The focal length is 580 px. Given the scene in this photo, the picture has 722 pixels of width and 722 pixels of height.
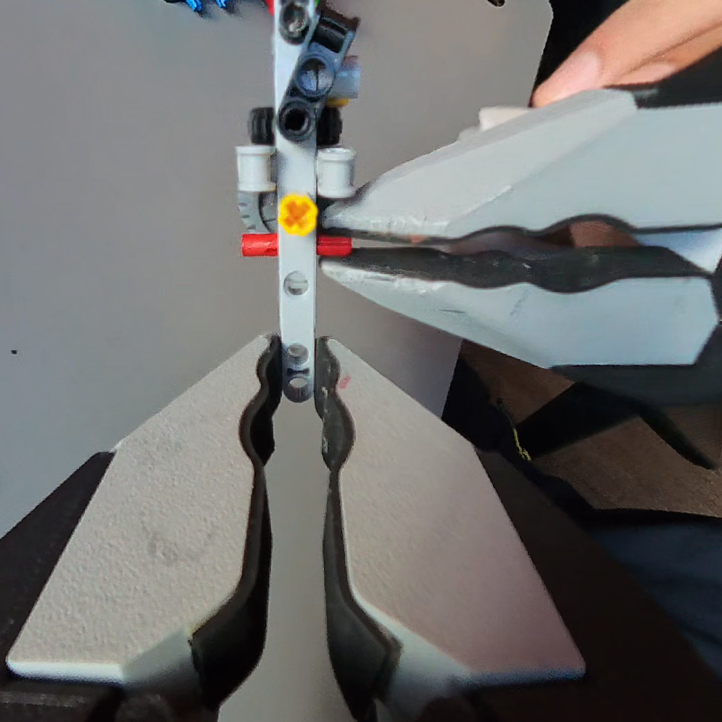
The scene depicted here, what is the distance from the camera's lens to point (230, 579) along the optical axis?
71 mm

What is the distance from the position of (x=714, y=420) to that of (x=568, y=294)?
1.359 ft

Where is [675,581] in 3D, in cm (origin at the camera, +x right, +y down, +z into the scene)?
(14.9, 10.8, 29.3)

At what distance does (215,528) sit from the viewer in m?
0.08

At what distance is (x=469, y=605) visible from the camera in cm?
7.1

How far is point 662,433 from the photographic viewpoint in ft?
1.48

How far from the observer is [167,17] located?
0.26 meters

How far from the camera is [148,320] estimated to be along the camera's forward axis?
0.20 metres

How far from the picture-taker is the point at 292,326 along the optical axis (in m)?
0.13

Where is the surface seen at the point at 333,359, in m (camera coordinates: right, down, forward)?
(-0.006, 0.000, 0.120)

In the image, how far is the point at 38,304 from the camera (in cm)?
17.9

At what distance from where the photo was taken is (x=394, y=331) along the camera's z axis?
0.27 metres

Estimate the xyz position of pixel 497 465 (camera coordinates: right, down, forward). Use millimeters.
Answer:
(21, 17, 95)
